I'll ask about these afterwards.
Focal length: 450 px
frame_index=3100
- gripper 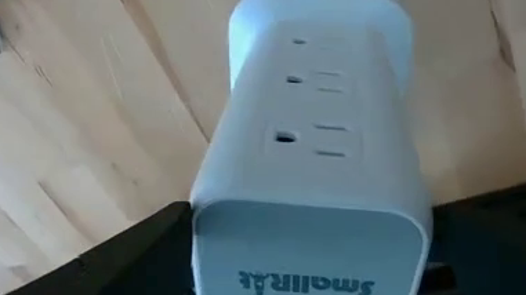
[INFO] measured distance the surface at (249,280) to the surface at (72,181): 0.248 m.
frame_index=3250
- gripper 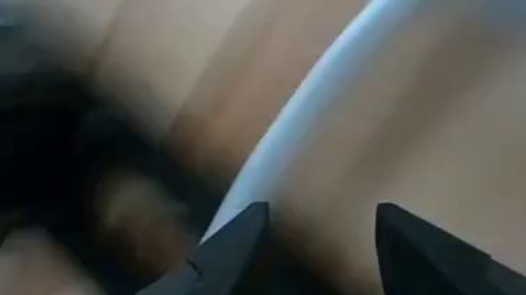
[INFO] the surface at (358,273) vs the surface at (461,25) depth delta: 0.029 m.
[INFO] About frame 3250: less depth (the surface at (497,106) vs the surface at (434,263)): The surface at (434,263).
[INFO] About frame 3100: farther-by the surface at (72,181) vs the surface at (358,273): 0.215 m.
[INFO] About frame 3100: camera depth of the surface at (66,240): 0.361 m.
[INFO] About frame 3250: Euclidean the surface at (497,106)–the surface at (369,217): 0.056 m.
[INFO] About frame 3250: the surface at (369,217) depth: 0.159 m.
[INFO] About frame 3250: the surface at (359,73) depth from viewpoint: 0.152 m.
